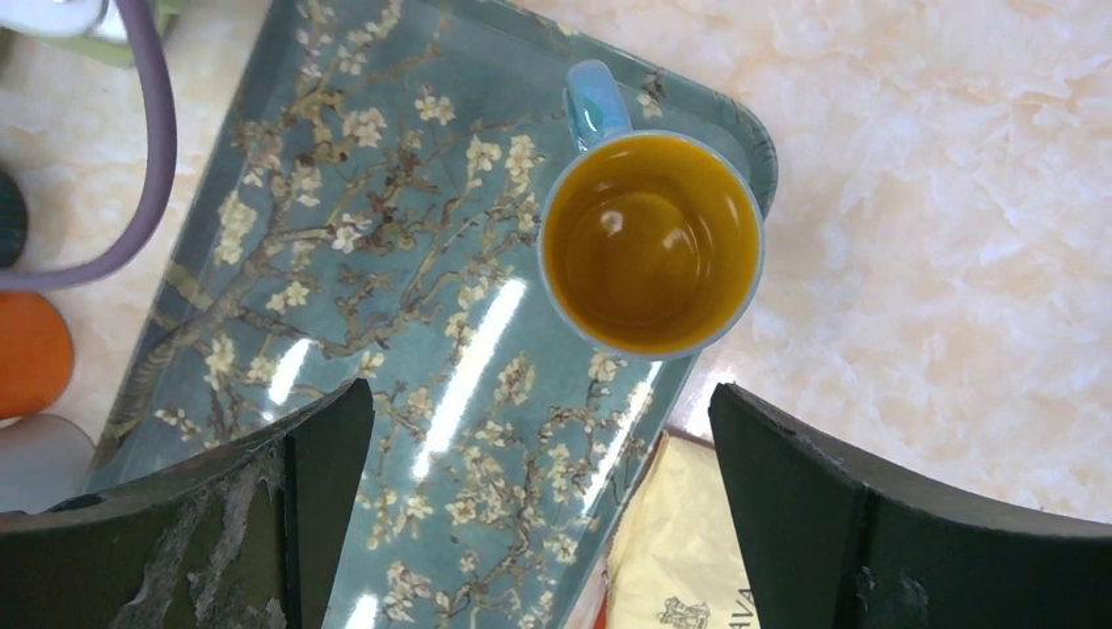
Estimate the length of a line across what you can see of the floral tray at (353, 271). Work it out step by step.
Real size ≈ 30.7 cm
Opposite edges: (189, 216), (663, 420)
Apparent size = √((663 − 189)² + (420 − 216)²) = 516 px
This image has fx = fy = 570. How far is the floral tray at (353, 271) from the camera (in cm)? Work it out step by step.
Distance from the camera = focal length × real size ÷ apparent size = 570 × 30.7 ÷ 516 = 33.9 cm
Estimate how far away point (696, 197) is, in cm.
26.4
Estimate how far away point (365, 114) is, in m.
0.337
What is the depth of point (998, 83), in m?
0.304
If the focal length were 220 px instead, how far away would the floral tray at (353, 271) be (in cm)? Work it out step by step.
Distance from the camera = focal length × real size ÷ apparent size = 220 × 30.7 ÷ 516 = 13.1 cm
